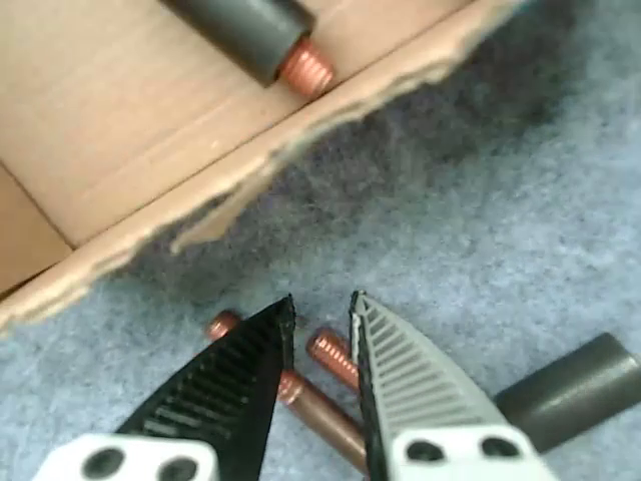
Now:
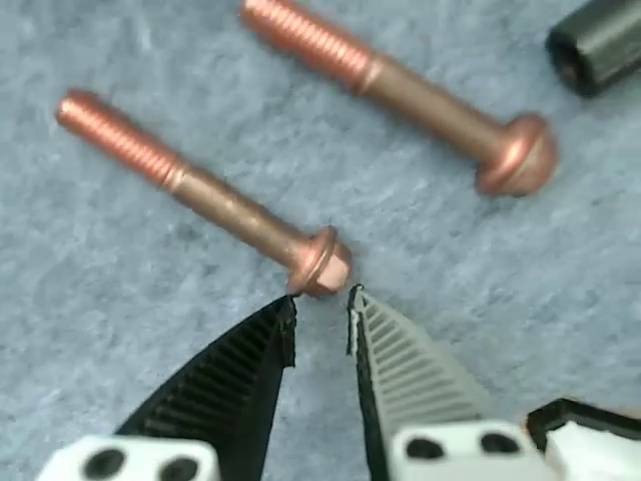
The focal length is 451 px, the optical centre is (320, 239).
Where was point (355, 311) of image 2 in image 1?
on the gripper
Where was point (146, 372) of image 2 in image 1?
out of view
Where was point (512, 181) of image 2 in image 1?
out of view
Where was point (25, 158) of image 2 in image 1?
hidden
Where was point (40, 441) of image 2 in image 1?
out of view
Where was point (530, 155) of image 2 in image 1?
out of view
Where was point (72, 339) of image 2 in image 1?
out of view
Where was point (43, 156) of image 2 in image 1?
hidden
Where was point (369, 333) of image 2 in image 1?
on the gripper
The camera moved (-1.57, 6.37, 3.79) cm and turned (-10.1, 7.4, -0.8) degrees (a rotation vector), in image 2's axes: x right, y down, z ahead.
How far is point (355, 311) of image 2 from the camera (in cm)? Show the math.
Match in image 1: it moves with the camera, so can't triangulate
Depth ≈ 11.7 cm
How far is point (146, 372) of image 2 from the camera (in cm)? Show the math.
Match in image 1: out of view, so can't triangulate
Depth ≈ 14.4 cm
